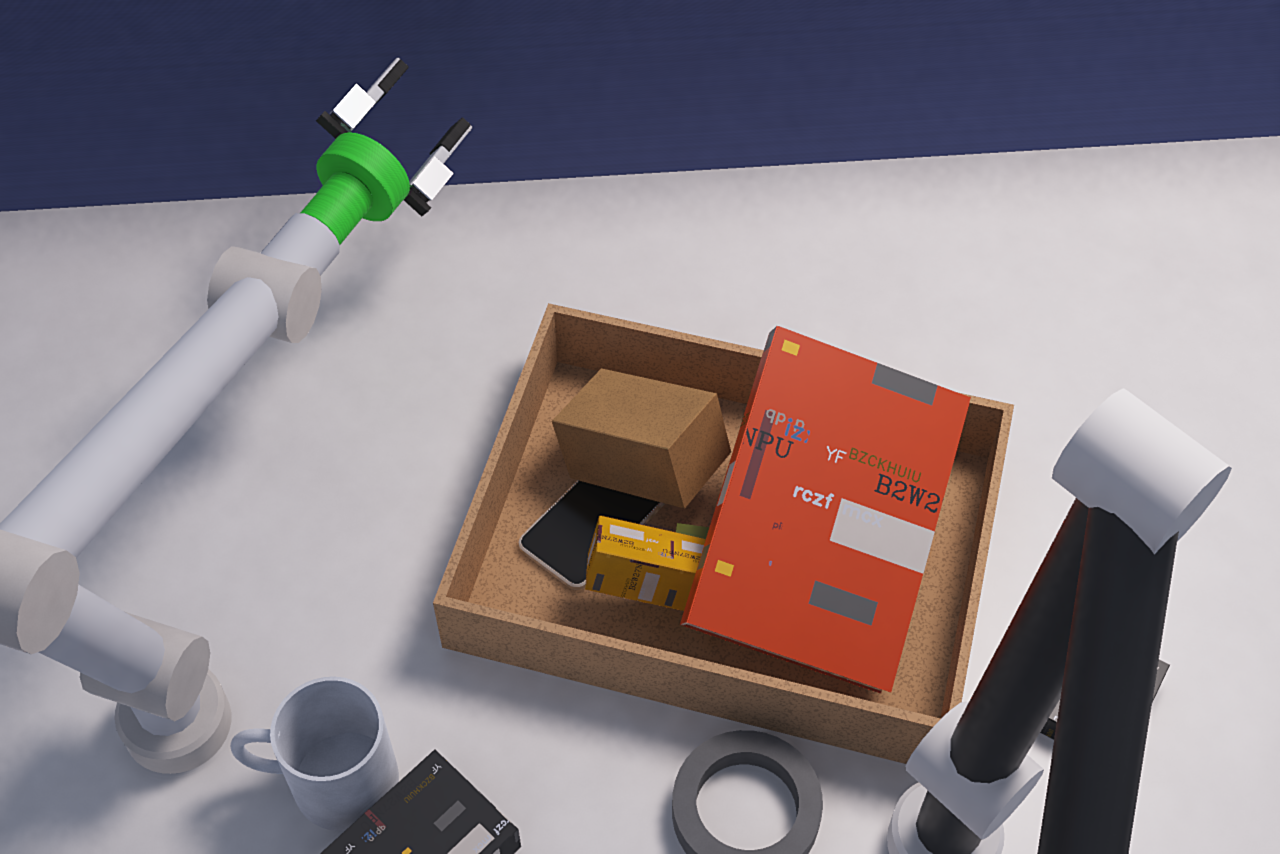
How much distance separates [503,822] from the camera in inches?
47.56

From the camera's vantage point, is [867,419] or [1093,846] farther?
[867,419]

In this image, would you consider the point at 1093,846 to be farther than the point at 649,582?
No

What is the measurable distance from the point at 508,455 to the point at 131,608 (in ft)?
1.073

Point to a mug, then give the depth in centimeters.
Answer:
(327,746), 127.6 centimeters

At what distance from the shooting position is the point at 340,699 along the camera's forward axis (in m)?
1.233

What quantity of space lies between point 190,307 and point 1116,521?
0.939 metres

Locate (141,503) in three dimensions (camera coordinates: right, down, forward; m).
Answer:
(-0.419, 0.064, 1.402)

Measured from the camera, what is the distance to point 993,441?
140.7cm

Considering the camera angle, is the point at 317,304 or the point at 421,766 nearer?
the point at 421,766

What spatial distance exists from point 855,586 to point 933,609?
0.354 ft

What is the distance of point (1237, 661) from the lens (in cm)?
132.5

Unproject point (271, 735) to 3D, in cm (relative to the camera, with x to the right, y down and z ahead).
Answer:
(-26.1, 21.8, 118.2)

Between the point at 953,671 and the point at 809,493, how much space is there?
6.81 inches

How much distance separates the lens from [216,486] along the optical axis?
141.2 centimetres

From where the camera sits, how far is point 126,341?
1498 mm

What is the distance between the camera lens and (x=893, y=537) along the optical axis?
1.284m

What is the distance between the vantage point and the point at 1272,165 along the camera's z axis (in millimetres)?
1624
